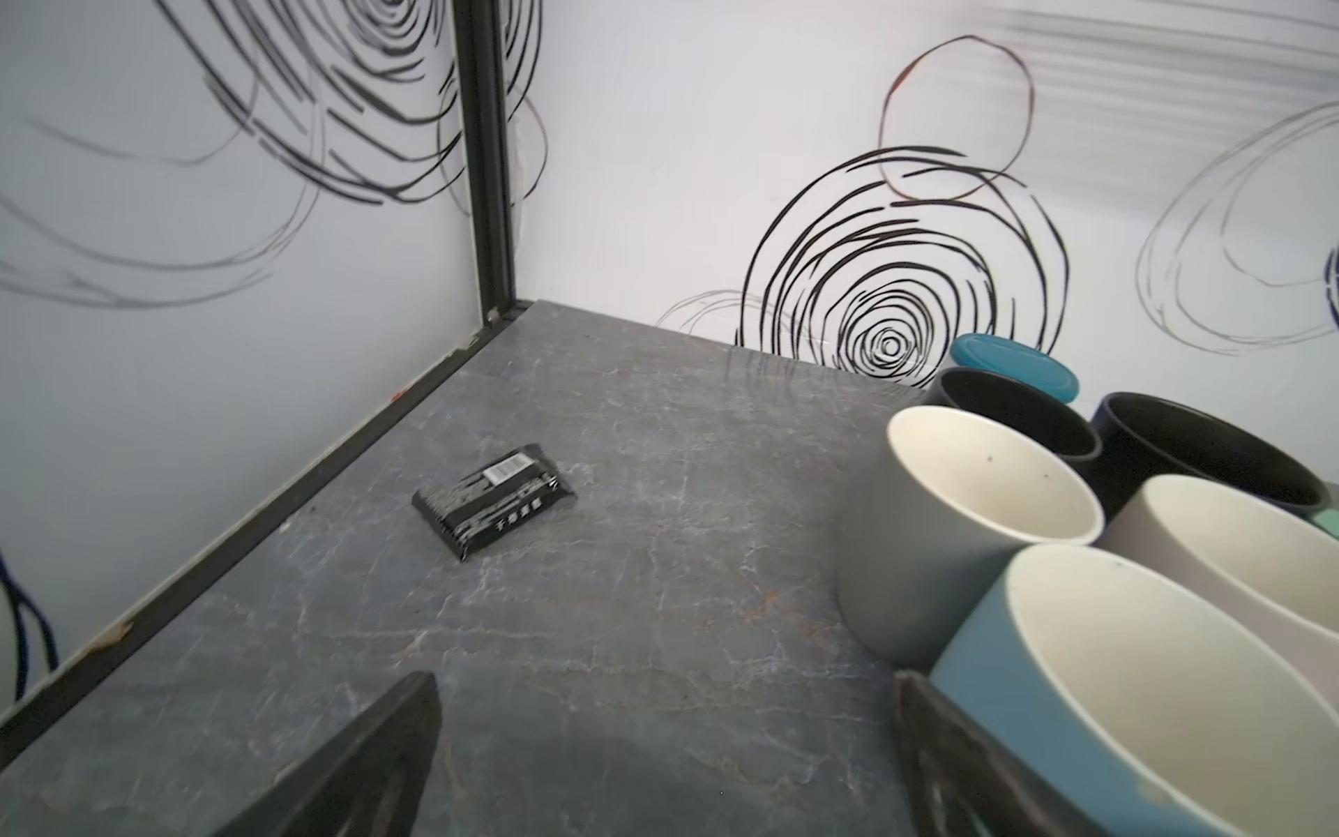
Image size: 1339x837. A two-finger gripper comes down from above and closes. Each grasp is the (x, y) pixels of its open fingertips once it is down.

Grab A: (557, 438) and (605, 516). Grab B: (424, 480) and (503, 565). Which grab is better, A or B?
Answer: B

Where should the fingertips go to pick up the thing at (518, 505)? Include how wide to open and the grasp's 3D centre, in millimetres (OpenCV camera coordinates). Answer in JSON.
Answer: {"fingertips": [[476, 457], [519, 556]], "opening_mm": 83, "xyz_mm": [-99, 42, 276]}

